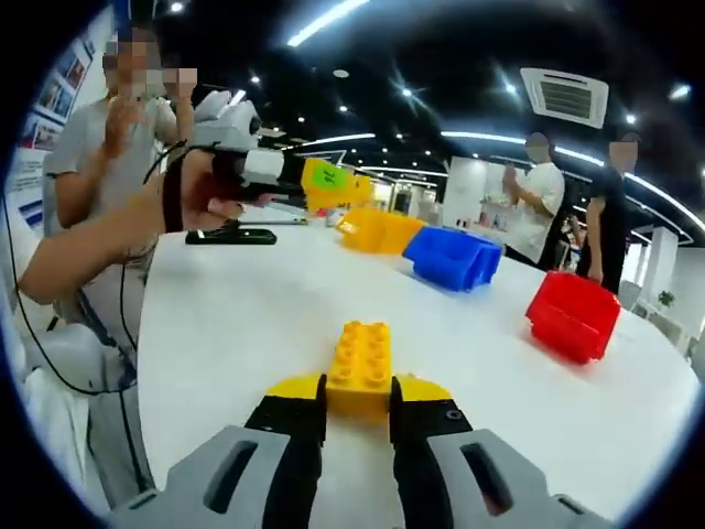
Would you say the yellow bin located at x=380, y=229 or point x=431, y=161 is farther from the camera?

point x=431, y=161

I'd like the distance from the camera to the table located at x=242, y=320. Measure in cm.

about 16.6 centimetres

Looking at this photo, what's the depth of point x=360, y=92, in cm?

about 291.6 centimetres

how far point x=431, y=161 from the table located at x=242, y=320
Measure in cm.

about 553.4 centimetres

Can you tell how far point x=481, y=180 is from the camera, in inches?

about 170.5 inches

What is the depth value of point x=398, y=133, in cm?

about 429.2 centimetres

